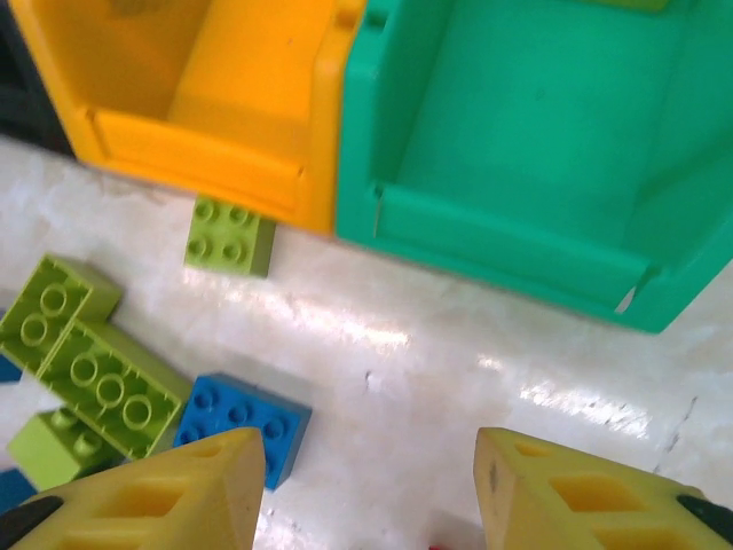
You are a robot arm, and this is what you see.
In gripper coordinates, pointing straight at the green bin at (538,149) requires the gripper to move up.
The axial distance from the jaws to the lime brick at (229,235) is 11 cm.
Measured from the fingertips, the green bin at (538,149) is 15 cm away.
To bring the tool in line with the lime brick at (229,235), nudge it left.
